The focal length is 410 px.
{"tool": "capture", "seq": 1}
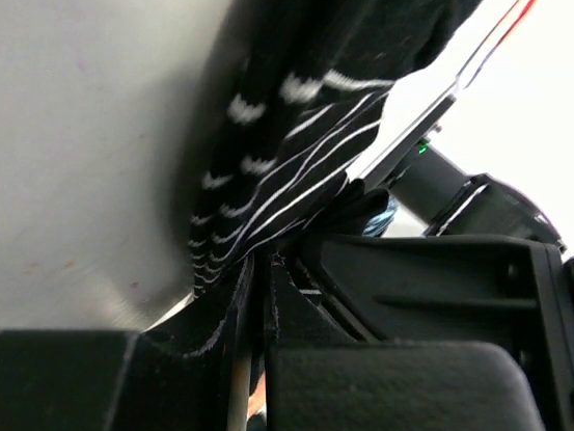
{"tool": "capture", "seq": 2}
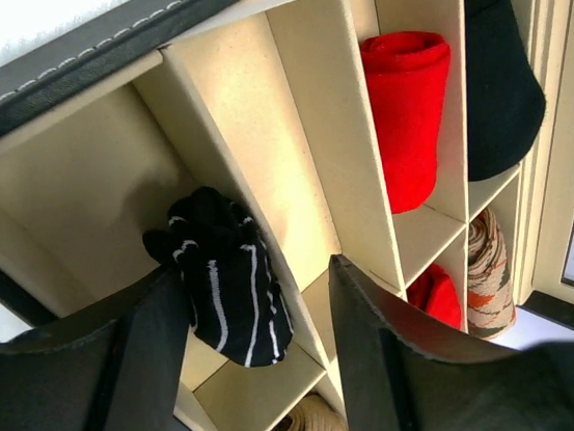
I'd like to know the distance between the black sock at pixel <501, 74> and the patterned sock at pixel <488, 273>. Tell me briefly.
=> It's about 130 millimetres.
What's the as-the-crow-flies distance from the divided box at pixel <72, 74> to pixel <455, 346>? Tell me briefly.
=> Straight line: 92 millimetres.
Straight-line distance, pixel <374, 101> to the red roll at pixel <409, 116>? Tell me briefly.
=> Close to 16 millimetres.
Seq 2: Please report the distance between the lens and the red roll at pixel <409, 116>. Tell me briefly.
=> Estimated at 166 millimetres.
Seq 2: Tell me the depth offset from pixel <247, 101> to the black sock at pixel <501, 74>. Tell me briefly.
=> It's 31 millimetres farther away.
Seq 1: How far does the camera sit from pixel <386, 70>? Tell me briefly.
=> 89 millimetres or so.
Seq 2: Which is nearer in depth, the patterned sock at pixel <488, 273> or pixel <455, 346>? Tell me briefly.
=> Looks like pixel <455, 346>.
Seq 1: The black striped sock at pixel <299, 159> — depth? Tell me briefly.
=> The depth is 107 millimetres.
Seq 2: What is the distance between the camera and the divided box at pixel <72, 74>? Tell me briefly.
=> About 85 millimetres.
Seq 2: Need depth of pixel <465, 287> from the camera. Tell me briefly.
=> 271 millimetres.
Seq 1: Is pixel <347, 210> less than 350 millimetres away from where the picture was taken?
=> Yep.
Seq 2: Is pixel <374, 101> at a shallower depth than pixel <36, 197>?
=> Nope.
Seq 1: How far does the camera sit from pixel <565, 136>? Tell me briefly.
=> 570 millimetres.
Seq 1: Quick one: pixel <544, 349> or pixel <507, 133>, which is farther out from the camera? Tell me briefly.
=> Pixel <507, 133> is farther.
